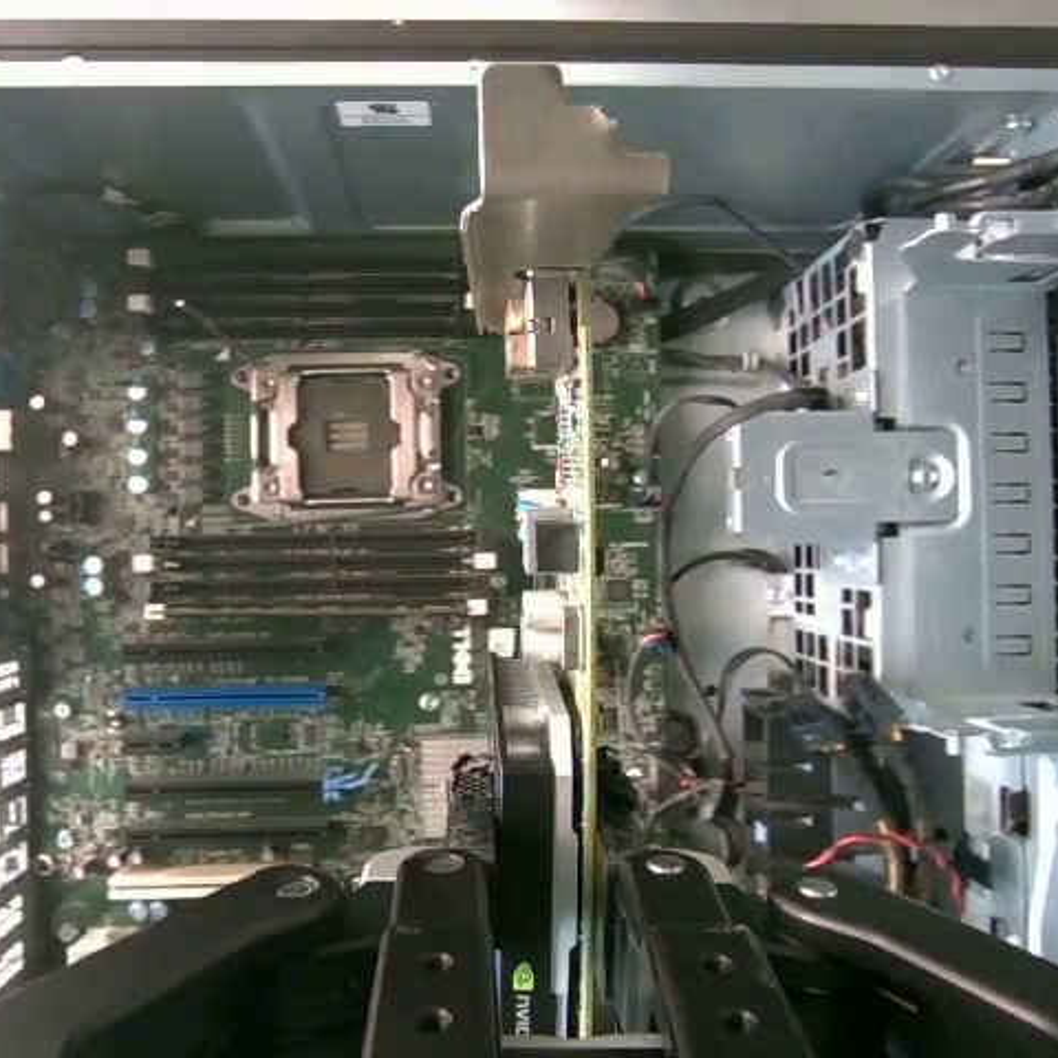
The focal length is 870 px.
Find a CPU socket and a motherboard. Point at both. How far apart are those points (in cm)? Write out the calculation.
CPU socket: pixel (349, 428), depth ≈ 39.1 cm
Motherboard: pixel (298, 534), depth ≈ 38.9 cm
Offset across the image ≈ 5.3 cm
Depth offset = 39.1 − 38.9 = 0.2 cm
Distance = √(offset across the image² + depth offset²) = √(5.3² + 0.2²) = 5.3 cm
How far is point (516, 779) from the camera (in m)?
0.13
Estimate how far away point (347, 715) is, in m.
0.39
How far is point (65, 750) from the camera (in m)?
0.39
